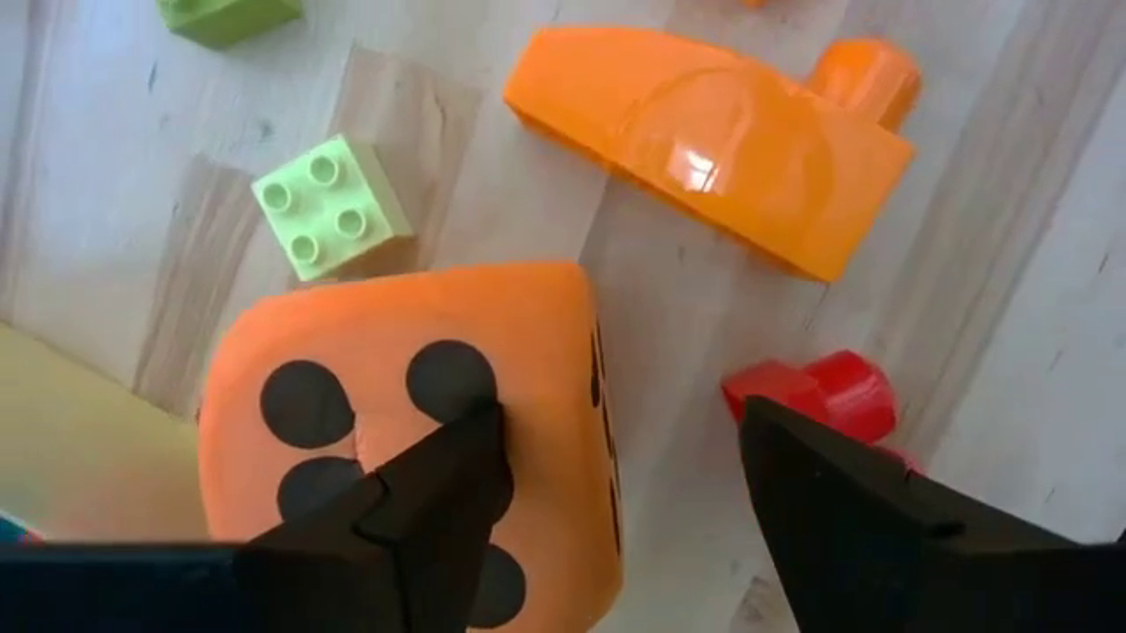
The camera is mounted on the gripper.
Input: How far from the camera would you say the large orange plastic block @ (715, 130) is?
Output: 132 mm
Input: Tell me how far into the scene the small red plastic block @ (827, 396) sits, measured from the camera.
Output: 147 mm
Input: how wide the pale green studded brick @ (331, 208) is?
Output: 34 mm
